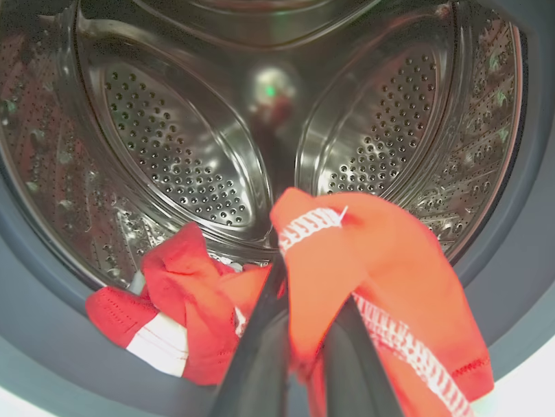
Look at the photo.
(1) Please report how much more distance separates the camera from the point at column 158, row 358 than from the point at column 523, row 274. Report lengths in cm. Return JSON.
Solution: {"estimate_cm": 3.1}
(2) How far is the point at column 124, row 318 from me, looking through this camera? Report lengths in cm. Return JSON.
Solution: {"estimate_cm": 20.0}
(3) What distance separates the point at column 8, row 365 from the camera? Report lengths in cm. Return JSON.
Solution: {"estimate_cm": 16.7}
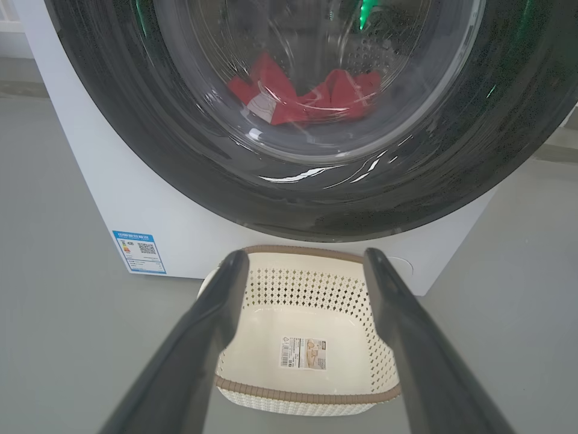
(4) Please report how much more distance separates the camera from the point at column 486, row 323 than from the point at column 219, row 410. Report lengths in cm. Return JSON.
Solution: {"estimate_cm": 16.4}
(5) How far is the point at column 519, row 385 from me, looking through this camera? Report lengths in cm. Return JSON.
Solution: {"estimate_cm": 48.2}
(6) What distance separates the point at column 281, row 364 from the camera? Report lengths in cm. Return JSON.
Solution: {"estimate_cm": 45.4}
